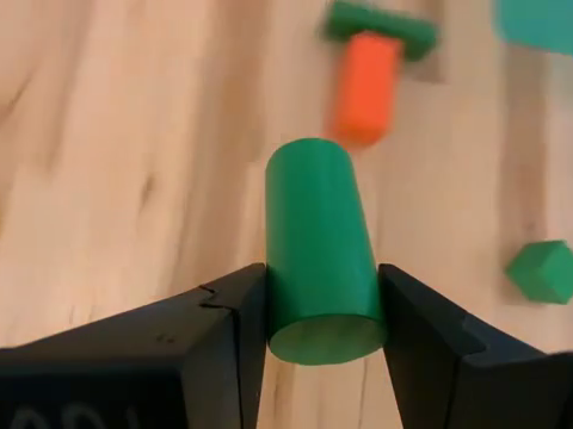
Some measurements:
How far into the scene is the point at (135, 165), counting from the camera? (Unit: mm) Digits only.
230
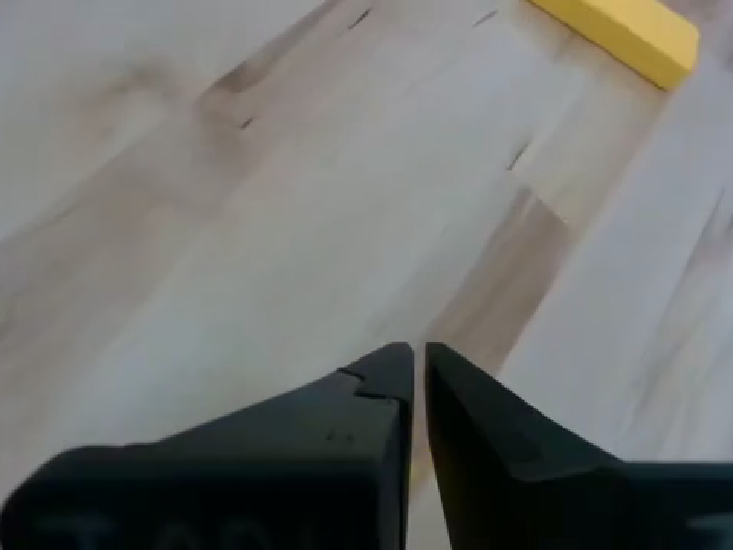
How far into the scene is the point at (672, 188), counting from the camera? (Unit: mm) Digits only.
211
